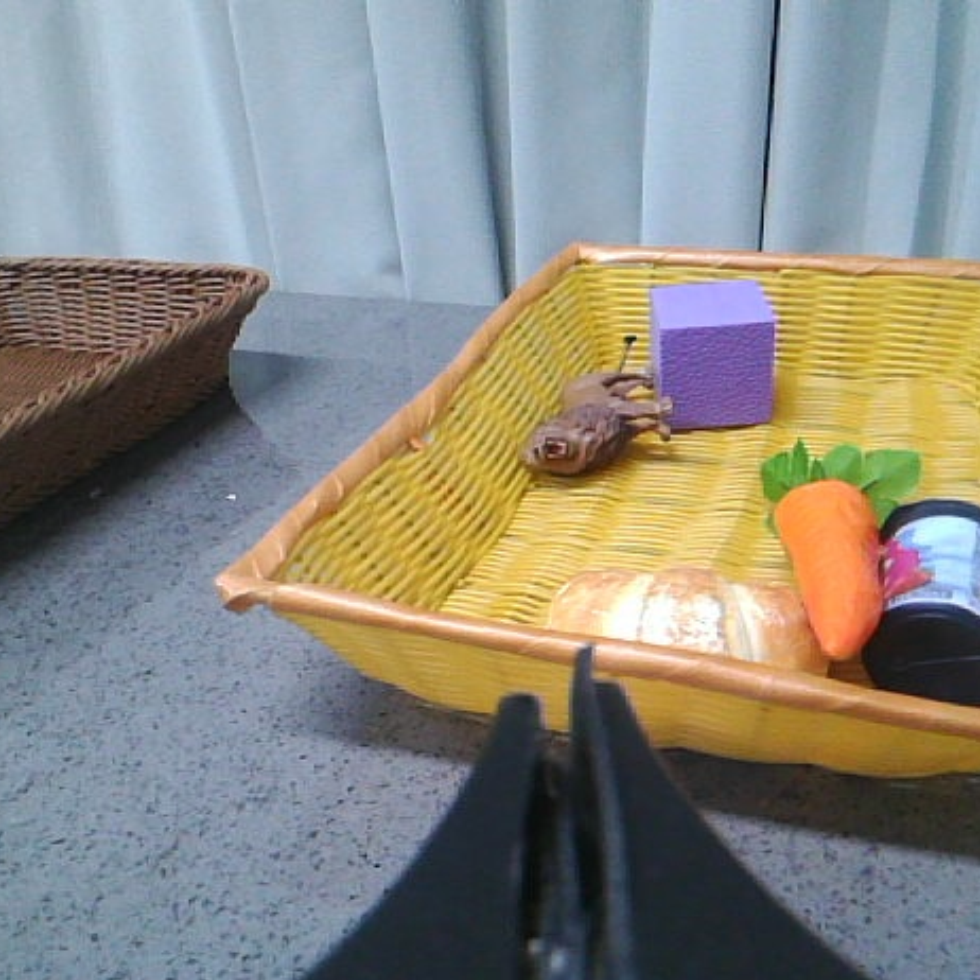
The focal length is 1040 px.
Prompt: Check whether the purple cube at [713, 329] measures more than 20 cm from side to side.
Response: No

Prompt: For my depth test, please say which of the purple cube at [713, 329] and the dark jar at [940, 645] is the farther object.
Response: purple cube

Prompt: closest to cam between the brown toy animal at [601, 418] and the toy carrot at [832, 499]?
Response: toy carrot

